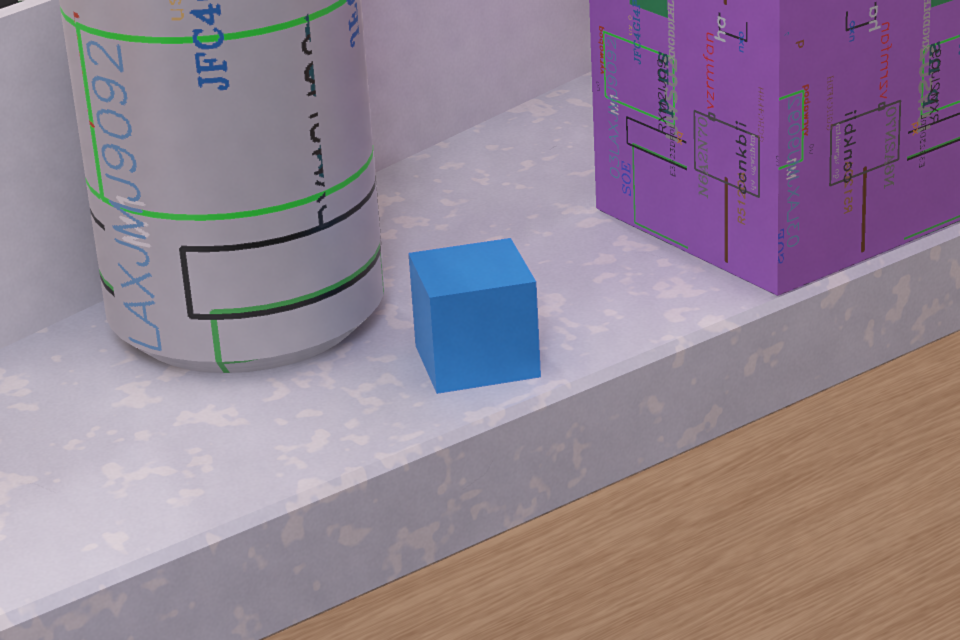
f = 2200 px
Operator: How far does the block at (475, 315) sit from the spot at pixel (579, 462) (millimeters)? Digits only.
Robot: 42
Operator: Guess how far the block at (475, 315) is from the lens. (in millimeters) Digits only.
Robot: 465
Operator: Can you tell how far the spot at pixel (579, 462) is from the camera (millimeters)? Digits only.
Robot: 480
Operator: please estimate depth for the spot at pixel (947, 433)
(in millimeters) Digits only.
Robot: 2139
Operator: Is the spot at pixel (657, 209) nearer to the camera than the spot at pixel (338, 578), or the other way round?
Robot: spot at pixel (338, 578)
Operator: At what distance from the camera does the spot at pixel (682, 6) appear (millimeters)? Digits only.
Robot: 497
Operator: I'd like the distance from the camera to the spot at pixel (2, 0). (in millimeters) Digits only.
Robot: 550
